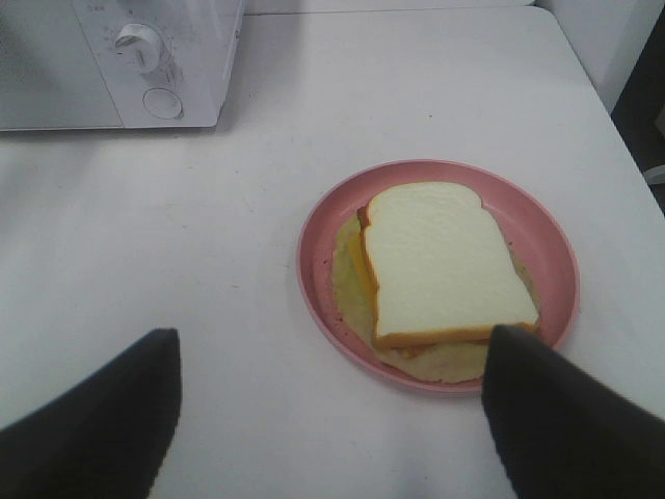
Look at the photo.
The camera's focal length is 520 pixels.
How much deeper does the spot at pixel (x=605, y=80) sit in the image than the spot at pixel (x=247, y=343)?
~18.3 centimetres

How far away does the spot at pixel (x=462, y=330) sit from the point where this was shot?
~33.1 centimetres

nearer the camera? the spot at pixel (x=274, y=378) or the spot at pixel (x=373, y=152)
the spot at pixel (x=274, y=378)

